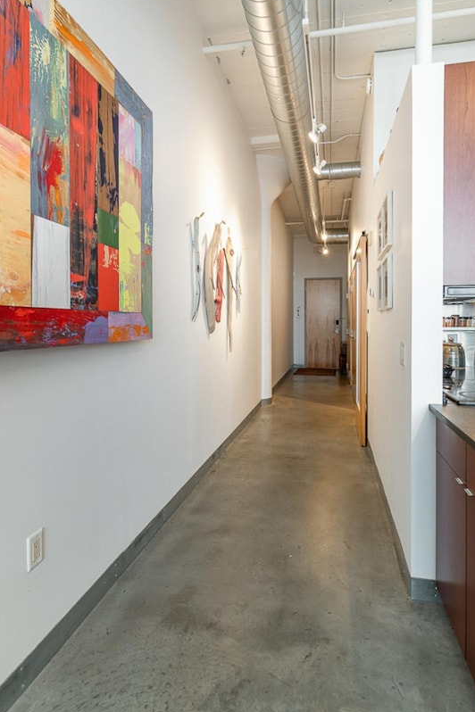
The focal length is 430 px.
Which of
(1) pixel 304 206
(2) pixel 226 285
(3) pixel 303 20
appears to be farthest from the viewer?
(1) pixel 304 206

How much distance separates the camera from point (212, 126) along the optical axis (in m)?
3.60

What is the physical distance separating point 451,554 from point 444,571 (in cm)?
16

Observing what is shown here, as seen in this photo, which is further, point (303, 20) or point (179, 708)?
point (303, 20)

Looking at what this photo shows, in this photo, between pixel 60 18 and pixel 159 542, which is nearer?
pixel 60 18

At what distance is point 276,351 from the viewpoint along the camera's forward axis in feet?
24.8

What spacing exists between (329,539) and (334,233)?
7.53m

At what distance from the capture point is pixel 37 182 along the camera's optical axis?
4.56 ft

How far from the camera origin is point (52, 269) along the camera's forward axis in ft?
4.87

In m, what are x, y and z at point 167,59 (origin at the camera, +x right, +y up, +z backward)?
(-0.44, 1.85, -2.60)

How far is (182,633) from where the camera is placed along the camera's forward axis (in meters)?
1.76

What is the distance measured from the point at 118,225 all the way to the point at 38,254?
1.92ft

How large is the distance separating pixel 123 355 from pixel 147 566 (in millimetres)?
1078

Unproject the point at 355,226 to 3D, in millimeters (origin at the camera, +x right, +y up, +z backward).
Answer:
(1644, 1813, -5880)

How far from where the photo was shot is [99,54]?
174 cm

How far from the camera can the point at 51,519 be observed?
5.28 feet

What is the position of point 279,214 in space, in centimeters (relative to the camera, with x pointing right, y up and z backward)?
(79, 266, -793)

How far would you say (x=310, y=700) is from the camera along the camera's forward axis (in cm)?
145

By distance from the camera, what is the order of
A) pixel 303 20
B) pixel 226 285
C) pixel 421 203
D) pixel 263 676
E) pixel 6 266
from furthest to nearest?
pixel 226 285, pixel 303 20, pixel 421 203, pixel 263 676, pixel 6 266

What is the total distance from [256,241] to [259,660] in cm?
497

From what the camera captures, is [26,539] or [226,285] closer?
[26,539]

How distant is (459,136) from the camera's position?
1896mm

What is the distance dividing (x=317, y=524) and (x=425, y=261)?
1.69 meters
